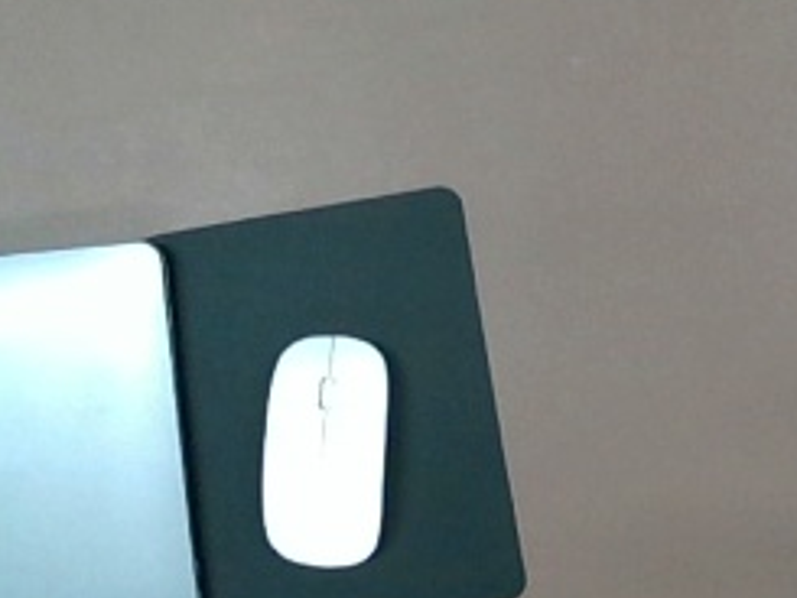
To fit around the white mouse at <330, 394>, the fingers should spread 0.059 m.
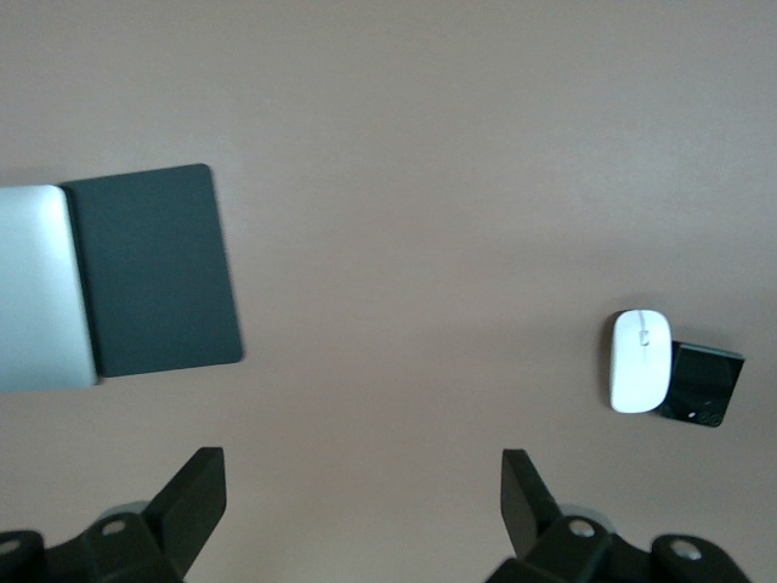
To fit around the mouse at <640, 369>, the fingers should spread 0.059 m.
